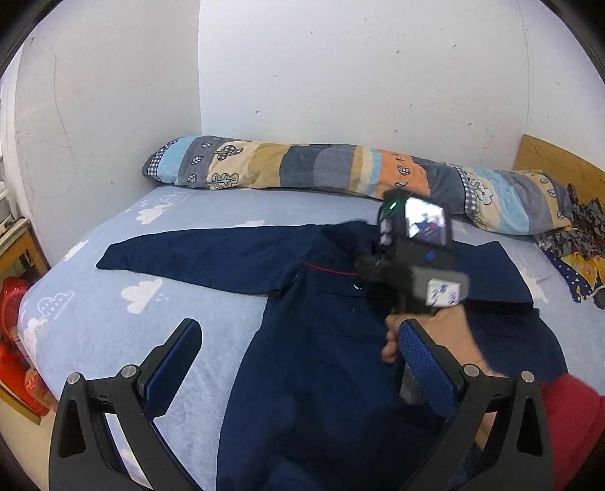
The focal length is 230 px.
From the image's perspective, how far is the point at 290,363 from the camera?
0.264 m

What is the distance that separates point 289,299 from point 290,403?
15.6cm

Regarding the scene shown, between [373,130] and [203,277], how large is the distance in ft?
3.529

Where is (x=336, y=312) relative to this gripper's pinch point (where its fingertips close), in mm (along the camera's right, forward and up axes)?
(53, 204, -55)

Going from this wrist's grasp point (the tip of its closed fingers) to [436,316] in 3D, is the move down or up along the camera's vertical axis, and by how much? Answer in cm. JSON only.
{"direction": "down", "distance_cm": 2.7}

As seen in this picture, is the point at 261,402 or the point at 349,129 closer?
the point at 261,402

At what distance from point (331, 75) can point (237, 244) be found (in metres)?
0.996

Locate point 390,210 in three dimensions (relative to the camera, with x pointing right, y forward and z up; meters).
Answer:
(0.093, 0.228, 0.043)

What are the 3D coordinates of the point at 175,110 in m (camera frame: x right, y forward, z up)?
(-0.636, 0.884, 0.717)

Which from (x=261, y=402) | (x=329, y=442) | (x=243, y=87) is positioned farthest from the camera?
(x=243, y=87)

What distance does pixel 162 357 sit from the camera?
0.071 meters

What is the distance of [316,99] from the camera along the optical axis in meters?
0.989

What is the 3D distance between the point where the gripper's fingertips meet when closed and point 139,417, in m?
0.102

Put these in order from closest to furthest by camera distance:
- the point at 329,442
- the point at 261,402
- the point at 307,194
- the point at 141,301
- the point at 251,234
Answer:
1. the point at 329,442
2. the point at 261,402
3. the point at 141,301
4. the point at 251,234
5. the point at 307,194

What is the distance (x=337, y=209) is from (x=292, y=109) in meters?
0.748

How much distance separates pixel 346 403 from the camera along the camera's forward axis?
0.216m

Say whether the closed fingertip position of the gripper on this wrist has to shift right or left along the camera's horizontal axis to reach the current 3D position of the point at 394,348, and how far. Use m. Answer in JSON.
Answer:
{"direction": "right", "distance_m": 0.103}

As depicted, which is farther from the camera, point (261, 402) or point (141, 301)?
point (141, 301)

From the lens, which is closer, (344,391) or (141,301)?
(344,391)

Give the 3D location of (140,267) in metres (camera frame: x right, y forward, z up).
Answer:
(-0.343, 0.409, -0.033)

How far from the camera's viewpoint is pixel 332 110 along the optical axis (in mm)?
1012

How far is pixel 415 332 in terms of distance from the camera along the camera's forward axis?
3.58 inches

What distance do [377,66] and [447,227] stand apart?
1.083 m

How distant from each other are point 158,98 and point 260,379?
45.86 inches

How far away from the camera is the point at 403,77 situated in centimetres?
82.5

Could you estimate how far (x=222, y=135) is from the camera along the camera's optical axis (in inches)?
46.19

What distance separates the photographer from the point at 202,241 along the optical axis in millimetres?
490
